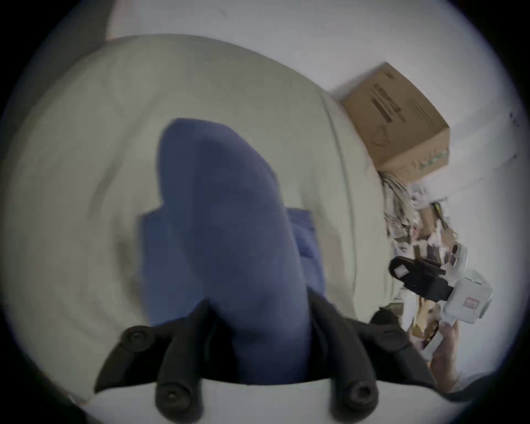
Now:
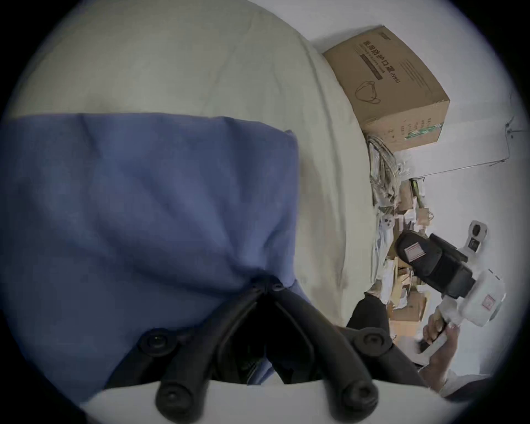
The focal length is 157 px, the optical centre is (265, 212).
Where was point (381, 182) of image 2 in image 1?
[395, 216]
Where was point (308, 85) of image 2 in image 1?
[331, 157]
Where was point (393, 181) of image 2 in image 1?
[406, 213]
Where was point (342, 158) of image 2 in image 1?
[355, 208]
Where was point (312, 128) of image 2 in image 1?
[333, 194]
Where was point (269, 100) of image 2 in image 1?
[309, 185]
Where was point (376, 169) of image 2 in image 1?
[391, 205]
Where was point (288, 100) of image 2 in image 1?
[318, 180]
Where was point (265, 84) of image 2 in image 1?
[306, 173]
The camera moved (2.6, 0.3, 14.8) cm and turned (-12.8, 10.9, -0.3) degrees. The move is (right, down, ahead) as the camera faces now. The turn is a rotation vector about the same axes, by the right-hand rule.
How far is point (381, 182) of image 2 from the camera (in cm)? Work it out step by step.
In image 1: (395, 216)
Lens distortion: too large to triangulate
Depth by eye ≈ 51.3 cm
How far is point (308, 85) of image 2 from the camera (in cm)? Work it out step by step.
In image 1: (331, 157)
Lens distortion: too large to triangulate
Depth by eye ≈ 22.9 cm
